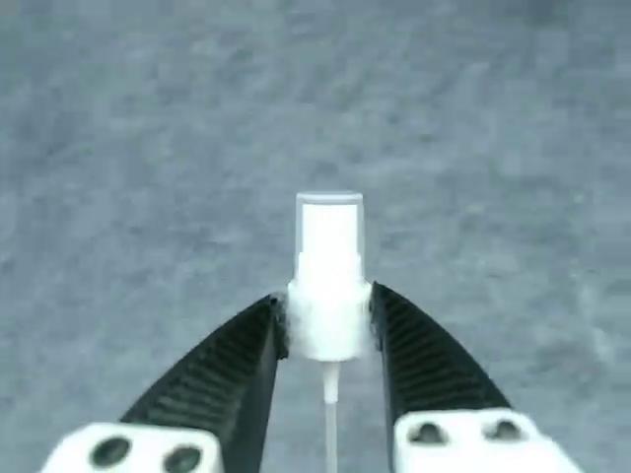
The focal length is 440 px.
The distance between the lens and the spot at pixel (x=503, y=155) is seven inches.
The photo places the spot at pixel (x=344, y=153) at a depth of seven inches.
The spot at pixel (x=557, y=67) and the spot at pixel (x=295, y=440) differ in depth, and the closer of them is the spot at pixel (x=557, y=67).
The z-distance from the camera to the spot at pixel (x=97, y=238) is eight inches.
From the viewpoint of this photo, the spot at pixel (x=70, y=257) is eight inches away.
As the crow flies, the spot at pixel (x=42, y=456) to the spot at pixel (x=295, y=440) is six inches.
